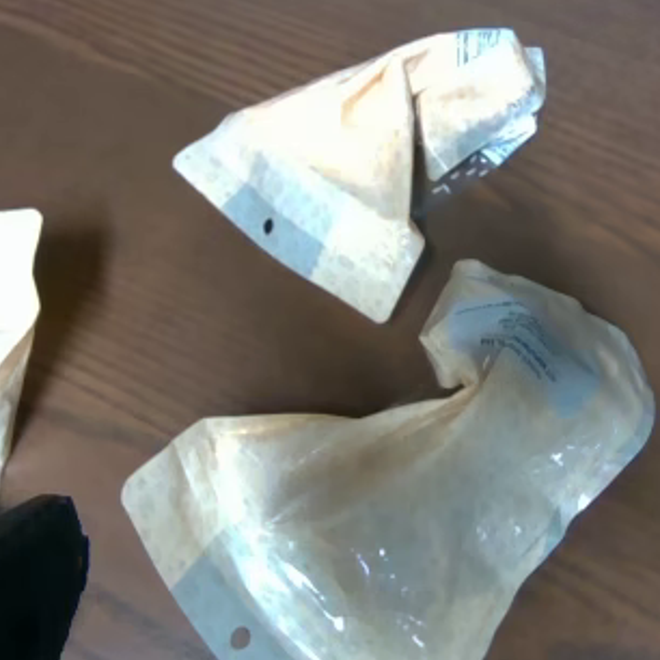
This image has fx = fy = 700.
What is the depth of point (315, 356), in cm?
33.3
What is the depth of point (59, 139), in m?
0.377
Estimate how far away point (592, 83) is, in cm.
42.8
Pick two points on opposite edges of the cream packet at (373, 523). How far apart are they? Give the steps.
Physical size ≈ 21.2 cm
Opposite edges: (199, 630), (639, 362)
Apparent size = √((639 − 199)² + (630 − 362)²) = 515 px
